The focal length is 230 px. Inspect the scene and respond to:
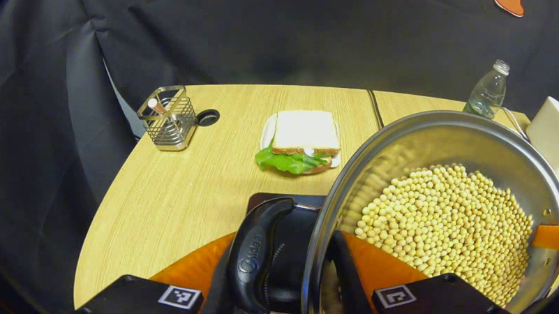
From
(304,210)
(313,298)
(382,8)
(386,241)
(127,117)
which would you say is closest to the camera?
(313,298)

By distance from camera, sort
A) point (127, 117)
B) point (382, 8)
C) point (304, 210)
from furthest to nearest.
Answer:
1. point (127, 117)
2. point (382, 8)
3. point (304, 210)

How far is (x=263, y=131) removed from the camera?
1.260ft

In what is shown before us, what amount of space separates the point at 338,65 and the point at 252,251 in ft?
1.663

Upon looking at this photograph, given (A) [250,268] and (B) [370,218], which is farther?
(B) [370,218]

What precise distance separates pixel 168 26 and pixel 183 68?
14.9 centimetres

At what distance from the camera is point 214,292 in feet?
0.262

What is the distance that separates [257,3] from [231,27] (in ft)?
0.315

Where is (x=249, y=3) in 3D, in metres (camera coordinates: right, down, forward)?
(-0.071, -0.391, 0.387)

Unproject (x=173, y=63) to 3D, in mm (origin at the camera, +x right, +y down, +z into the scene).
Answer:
(-305, -297, 531)

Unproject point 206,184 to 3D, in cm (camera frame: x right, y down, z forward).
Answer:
(-10.9, 4.8, 32.2)

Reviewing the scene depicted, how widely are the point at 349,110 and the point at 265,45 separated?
267mm

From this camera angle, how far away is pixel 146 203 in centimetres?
29.5

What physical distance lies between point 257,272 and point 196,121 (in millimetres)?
363

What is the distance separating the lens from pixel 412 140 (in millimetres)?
175

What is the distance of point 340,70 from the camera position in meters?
0.494

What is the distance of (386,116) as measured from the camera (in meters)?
0.420

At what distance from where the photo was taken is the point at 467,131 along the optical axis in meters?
0.169

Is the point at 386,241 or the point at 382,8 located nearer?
the point at 386,241

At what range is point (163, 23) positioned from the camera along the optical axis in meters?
0.432

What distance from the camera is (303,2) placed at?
375 mm

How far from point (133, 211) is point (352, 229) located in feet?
1.012

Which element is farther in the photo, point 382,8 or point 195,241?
point 382,8
